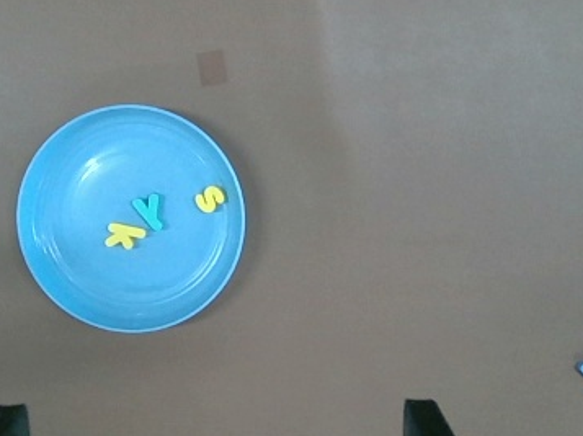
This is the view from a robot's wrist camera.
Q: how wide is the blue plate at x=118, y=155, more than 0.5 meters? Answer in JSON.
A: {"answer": false}
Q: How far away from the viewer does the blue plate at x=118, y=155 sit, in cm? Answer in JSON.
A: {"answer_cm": 56.2}
